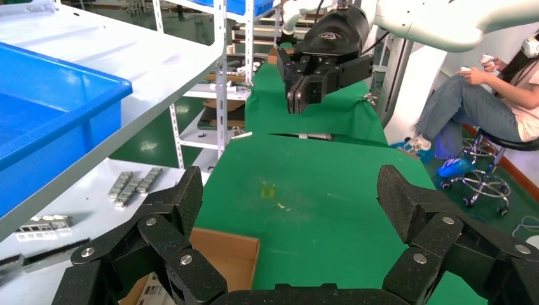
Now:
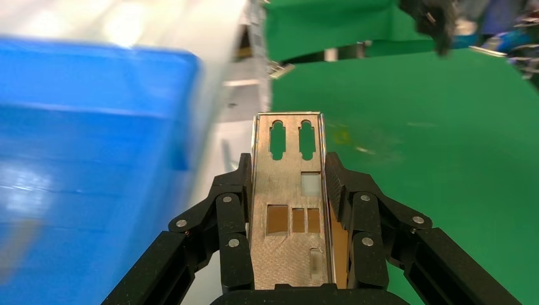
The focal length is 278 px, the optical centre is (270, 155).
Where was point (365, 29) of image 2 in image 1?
[330, 123]
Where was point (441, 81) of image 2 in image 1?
[366, 168]
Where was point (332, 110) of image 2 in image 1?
[269, 172]
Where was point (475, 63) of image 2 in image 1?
[398, 161]
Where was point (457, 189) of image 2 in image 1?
[349, 252]
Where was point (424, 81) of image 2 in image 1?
[353, 165]
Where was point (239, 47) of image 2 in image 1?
[179, 93]
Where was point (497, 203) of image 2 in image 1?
[379, 270]
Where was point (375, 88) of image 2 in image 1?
[311, 162]
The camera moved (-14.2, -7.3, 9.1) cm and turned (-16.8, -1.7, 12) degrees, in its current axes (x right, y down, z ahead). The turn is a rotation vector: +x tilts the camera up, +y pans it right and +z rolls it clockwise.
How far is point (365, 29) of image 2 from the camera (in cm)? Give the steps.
In image 1: (330, 123)
Lens distortion: small
With the camera's turn undone = (330, 123) rotated by (16.8, 1.7, -12) degrees = (327, 21)
Shift in x = 327 − 365 = -38 px
Pixels from centre = 327 − 270 = 57 px
Depth = (focal length × move right − pixels from centre × move ahead) ÷ shift = (278 × (-14.2) − 57 × 9.1) ÷ (-38) = (-3947.6 − 518.7) ÷ (-38) = -4466.3 ÷ (-38) = 117.5 cm
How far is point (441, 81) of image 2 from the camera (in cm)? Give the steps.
In image 1: (366, 168)
Lens distortion: small
With the camera's turn undone = (366, 168) rotated by (16.8, 1.7, -12) degrees = (371, 63)
Shift in x = 371 − 441 = -70 px
Pixels from centre = 371 − 270 = 101 px
Depth = (focal length × move right − pixels from centre × move ahead) ÷ shift = (278 × (-14.2) − 101 × 9.1) ÷ (-70) = (-3947.6 − 919.1) ÷ (-70) = -4866.7 ÷ (-70) = 69.5 cm
